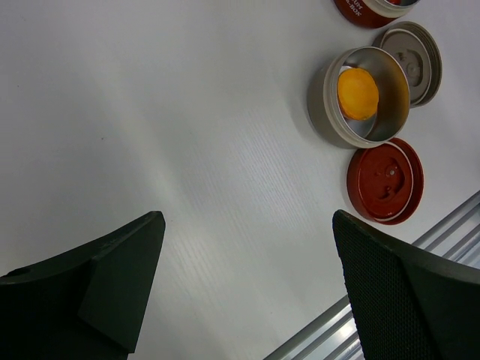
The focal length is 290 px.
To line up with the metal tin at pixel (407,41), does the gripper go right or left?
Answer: Right
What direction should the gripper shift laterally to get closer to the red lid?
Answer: Right
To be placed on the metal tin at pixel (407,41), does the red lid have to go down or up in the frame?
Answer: Up
